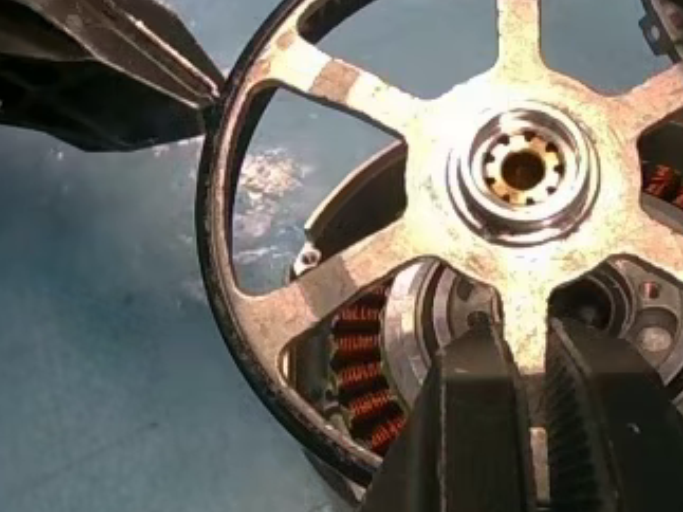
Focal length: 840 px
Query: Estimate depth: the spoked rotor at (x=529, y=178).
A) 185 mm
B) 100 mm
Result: B)
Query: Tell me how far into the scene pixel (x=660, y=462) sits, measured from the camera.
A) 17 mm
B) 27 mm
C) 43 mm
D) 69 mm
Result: D)
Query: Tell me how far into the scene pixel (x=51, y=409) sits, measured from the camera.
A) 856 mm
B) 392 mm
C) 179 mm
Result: C)
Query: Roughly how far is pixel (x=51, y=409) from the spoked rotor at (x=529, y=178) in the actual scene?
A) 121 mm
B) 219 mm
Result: A)
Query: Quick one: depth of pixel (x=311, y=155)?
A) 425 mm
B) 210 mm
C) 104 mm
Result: B)
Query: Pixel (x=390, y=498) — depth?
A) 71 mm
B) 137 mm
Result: A)
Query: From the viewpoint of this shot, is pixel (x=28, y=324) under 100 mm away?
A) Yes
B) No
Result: B)
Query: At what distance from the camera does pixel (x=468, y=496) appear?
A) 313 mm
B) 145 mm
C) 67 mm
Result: C)
